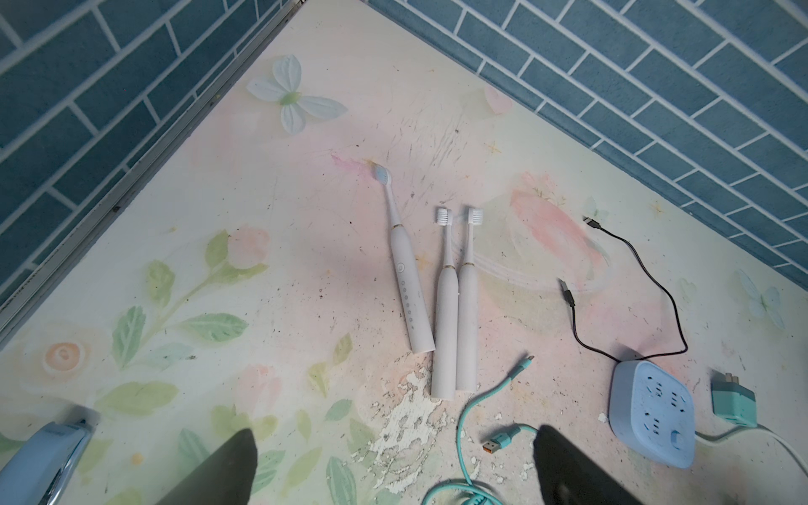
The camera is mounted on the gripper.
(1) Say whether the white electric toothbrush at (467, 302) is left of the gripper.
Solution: No
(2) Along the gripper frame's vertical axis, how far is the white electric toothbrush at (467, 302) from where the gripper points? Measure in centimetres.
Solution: Down: 8.8 centimeters
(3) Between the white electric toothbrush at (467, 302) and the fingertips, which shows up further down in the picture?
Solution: The fingertips
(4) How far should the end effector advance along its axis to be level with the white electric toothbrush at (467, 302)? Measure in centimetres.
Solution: 21.0 centimeters
